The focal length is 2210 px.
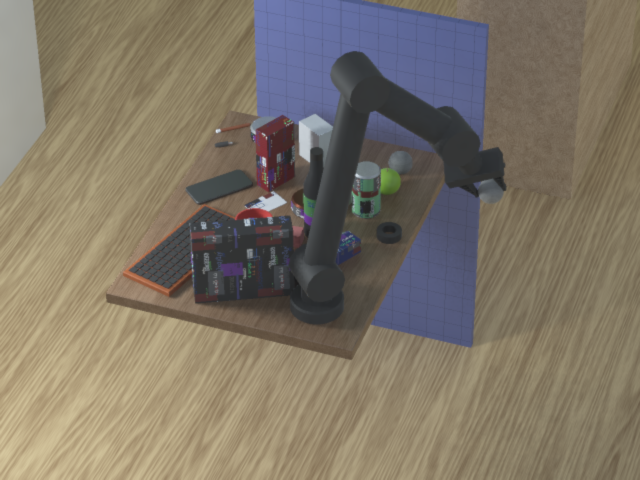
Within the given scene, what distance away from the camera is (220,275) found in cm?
482.1

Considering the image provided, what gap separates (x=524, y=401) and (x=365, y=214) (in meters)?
0.932

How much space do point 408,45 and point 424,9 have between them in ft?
6.081

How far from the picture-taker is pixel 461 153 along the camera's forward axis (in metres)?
4.626

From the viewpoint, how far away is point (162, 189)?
21.240 ft

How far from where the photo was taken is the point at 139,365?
5874 mm

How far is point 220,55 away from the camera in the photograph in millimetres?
7018

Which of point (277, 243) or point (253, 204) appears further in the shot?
point (253, 204)

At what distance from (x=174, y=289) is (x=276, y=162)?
0.446m

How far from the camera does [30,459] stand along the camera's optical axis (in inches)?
220.46

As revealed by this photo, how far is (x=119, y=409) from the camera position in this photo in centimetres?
574.2

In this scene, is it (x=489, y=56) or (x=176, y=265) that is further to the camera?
(x=489, y=56)

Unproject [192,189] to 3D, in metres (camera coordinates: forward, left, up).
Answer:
(5.172, 0.299, 0.118)

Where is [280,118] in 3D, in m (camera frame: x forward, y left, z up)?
(5.128, 0.092, 0.282)

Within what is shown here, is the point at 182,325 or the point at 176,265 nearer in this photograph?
the point at 176,265

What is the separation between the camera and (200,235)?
187.33 inches

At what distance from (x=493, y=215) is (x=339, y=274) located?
1.690 metres

